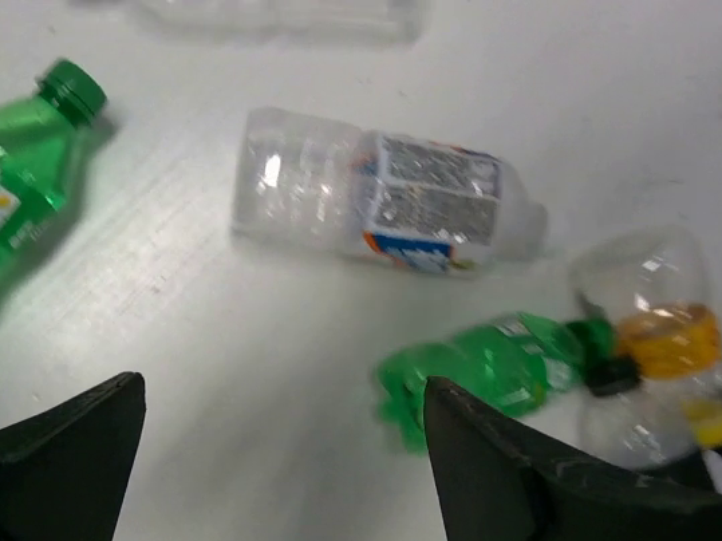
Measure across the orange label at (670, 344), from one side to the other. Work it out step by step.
Real span ≈ 4.3 cm
Edge pixels: (663, 307), (677, 377)
Span in pixels = √((677 - 663)² + (377 - 307)²) = 71 px
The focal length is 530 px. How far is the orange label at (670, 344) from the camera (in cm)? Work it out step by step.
Distance from the camera = focal length · real span / span in pixels = 530 · 4.3 / 71 = 32.1 cm
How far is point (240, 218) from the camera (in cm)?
30.5
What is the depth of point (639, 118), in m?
0.37
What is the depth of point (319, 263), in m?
0.33
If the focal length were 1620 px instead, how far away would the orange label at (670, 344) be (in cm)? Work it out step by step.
Distance from the camera = focal length · real span / span in pixels = 1620 · 4.3 / 71 = 98.1 cm
